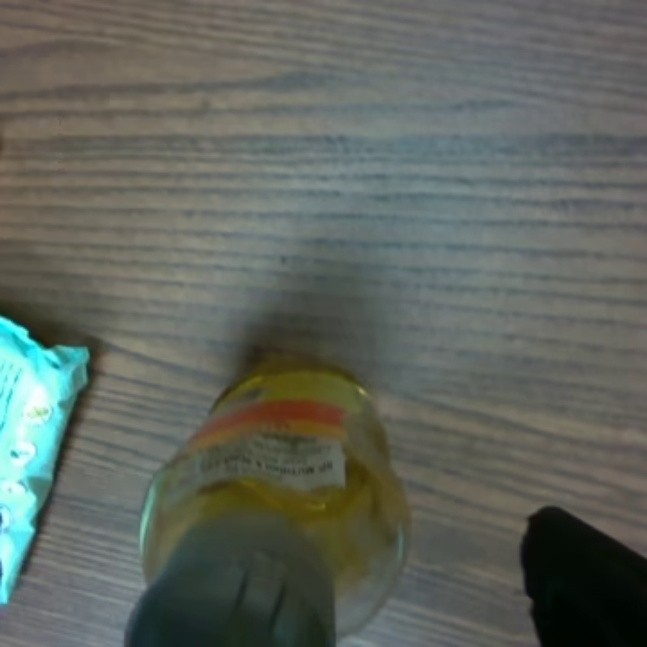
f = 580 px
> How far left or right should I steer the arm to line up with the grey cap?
0.5 centimeters to the left.
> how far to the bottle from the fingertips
Around 0.5 centimeters.
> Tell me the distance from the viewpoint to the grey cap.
Around 7.9 centimeters.
